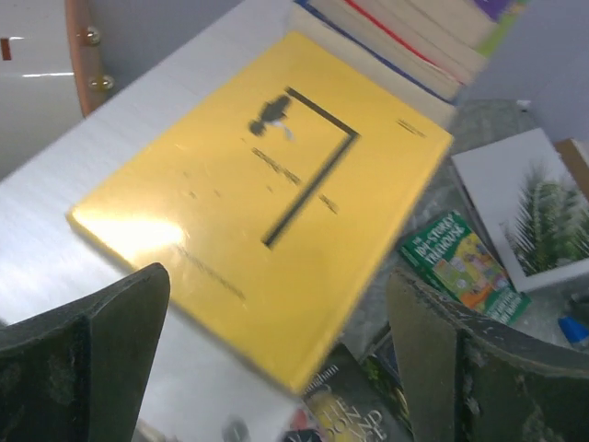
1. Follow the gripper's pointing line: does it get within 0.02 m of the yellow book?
No.
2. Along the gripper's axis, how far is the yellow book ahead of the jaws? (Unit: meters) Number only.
0.076
